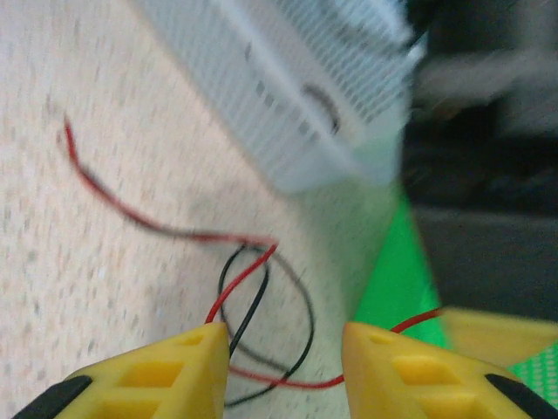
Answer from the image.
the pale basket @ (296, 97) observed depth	209 millimetres.
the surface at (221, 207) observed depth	272 millimetres.
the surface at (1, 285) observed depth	174 millimetres.
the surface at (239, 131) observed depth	290 millimetres.
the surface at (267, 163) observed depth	285 millimetres.
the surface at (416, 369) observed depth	73 millimetres.
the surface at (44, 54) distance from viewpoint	240 millimetres.
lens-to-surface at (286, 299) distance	271 millimetres.
